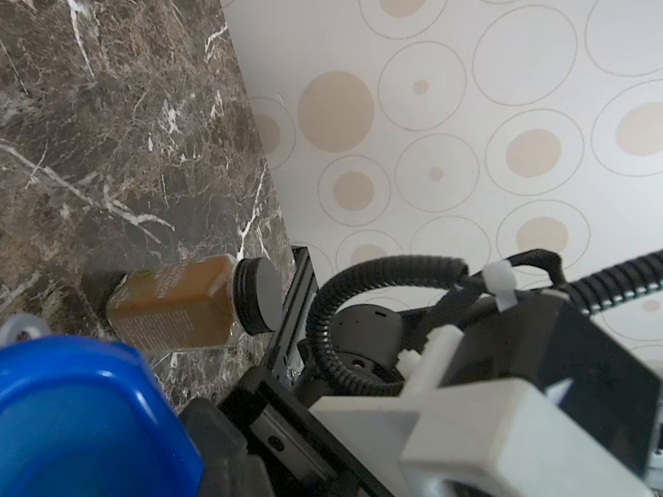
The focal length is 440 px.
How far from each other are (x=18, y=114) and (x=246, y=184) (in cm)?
31.3

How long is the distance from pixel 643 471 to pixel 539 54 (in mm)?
570

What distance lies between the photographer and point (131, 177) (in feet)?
0.995

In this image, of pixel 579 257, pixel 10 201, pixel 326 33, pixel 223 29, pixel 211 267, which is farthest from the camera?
pixel 579 257

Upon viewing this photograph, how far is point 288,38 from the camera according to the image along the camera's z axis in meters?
0.588

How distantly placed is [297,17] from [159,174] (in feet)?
1.125

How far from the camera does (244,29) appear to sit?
22.97 inches

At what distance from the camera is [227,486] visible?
8.1cm

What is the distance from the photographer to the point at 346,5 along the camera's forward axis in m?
0.568

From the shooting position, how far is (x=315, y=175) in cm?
66.7

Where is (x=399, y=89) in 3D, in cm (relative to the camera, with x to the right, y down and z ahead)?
(8.2, -19.6, 60.7)

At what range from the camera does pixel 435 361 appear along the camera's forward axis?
12.7cm

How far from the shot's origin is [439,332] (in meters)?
0.135

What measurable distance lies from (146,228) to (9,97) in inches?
5.09

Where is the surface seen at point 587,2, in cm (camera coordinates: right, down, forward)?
(27.1, -25.4, 55.3)

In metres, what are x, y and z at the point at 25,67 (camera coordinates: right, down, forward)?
(-0.177, -0.099, 0.220)

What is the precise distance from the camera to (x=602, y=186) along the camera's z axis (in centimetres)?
63.6

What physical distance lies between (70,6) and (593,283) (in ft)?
1.044

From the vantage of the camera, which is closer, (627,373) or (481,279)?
(627,373)

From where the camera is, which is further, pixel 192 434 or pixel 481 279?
pixel 481 279

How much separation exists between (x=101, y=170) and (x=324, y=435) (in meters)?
0.221

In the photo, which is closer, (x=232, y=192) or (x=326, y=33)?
(x=232, y=192)

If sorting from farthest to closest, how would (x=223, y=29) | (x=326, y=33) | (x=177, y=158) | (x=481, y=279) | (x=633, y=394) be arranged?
(x=326, y=33), (x=223, y=29), (x=177, y=158), (x=481, y=279), (x=633, y=394)
